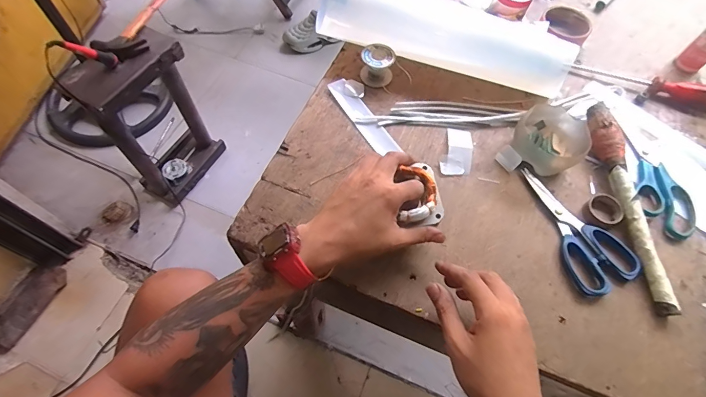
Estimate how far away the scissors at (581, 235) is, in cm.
48.6
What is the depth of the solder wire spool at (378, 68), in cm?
58.2
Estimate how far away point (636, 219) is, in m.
0.476
